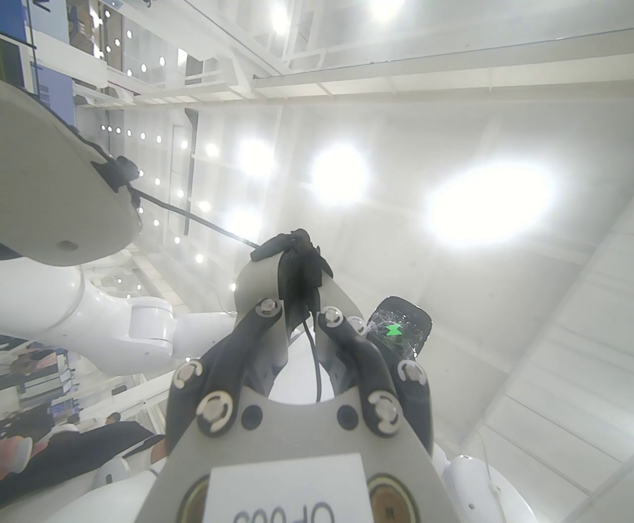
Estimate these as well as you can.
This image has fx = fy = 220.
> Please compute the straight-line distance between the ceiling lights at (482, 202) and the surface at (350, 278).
Approximately 8.6 ft.
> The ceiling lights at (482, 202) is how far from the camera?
12.3 ft, roughly.
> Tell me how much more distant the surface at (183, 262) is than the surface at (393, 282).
Around 6.2 ft deeper.
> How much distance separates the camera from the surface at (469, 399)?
13.6 ft.
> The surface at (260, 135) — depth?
Maybe 16.3 ft.
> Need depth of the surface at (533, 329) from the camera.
12.4 ft, roughly.
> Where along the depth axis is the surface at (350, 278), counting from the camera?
It's 15.5 ft away.
